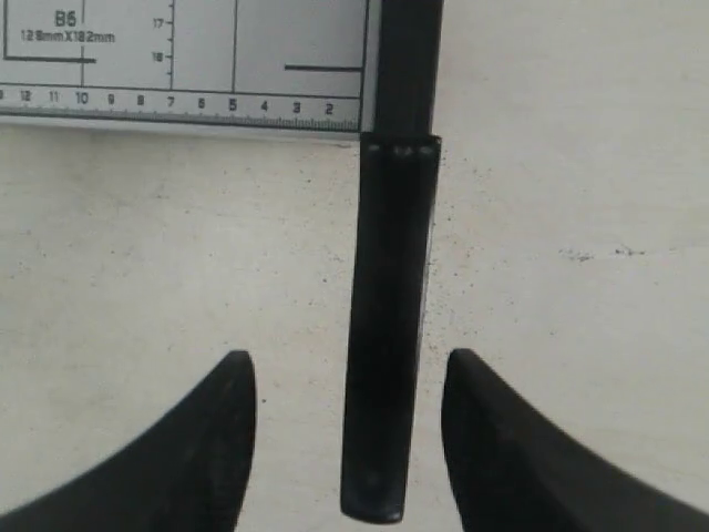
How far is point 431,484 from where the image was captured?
0.21 metres

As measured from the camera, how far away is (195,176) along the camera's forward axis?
0.699ft

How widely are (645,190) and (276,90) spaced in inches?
4.99

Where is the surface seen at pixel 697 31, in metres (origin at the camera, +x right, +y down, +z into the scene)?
(0.112, -0.069, 0.179)

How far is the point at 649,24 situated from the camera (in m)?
0.18

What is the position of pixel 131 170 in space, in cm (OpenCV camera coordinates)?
(-8.7, -2.9, 21.7)

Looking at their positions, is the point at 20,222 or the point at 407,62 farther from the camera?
the point at 20,222

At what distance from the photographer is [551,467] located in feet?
0.24

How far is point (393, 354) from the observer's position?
13.2 centimetres

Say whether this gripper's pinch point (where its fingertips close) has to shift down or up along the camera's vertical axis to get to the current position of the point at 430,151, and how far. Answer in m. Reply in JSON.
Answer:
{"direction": "up", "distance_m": 0.053}

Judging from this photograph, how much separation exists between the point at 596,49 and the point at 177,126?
0.14 metres

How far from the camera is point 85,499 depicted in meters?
0.07

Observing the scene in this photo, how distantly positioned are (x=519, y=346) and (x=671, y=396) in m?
0.05

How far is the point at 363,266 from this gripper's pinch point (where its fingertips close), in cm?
2.9

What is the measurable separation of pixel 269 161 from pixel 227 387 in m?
0.12

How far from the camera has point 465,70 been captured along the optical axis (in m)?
0.19

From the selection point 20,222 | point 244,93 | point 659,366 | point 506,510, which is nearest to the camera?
point 506,510

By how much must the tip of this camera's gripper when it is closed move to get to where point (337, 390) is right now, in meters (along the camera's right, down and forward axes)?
(-0.005, 0.025, 0.092)

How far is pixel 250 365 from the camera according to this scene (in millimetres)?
109

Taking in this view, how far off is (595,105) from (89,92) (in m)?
0.17

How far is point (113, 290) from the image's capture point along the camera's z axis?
0.735 feet

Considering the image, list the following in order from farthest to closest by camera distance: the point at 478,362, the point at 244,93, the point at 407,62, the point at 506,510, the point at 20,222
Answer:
the point at 20,222 → the point at 244,93 → the point at 407,62 → the point at 478,362 → the point at 506,510

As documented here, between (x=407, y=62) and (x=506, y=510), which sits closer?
(x=506, y=510)

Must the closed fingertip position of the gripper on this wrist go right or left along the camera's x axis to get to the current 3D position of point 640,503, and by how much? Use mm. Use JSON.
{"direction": "right", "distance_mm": 35}

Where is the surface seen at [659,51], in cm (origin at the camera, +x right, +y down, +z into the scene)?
(10.1, -6.3, 18.1)

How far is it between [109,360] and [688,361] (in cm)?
22.0
